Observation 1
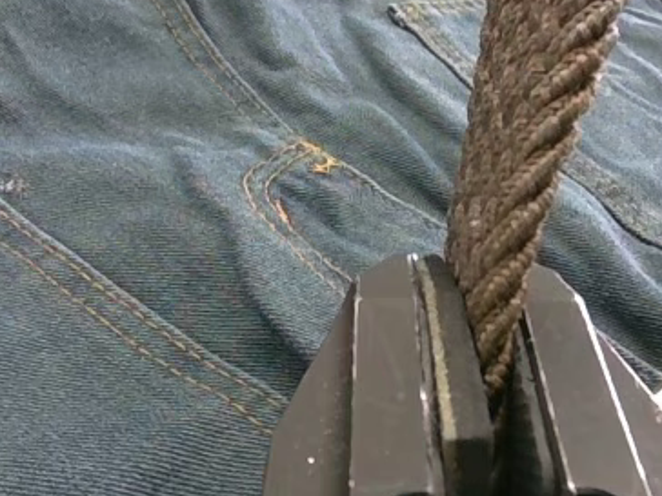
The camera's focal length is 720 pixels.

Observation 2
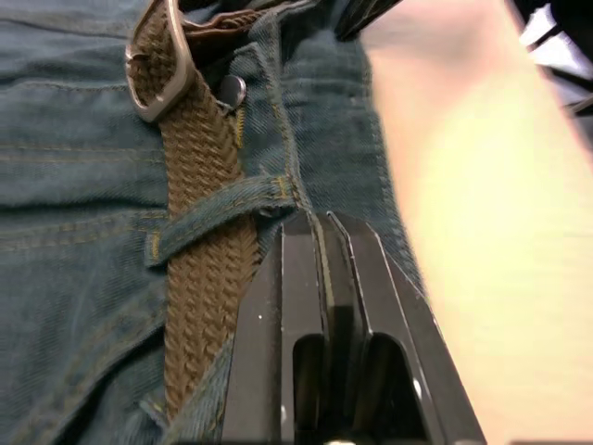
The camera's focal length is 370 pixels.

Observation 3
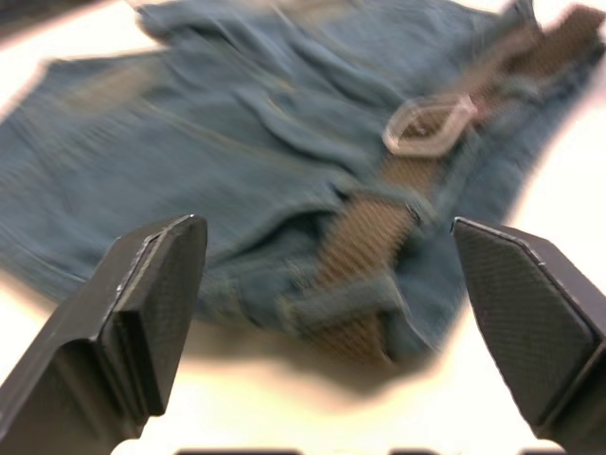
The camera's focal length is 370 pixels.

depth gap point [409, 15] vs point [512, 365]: 32.4 centimetres
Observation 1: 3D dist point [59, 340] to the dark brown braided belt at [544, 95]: 13.6 centimetres
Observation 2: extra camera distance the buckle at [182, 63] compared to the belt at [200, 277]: 3.2 centimetres
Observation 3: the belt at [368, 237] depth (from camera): 16.4 centimetres
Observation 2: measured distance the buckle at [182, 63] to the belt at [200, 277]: 8.3 centimetres
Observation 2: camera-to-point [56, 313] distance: 10.7 centimetres
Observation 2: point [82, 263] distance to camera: 11.6 centimetres
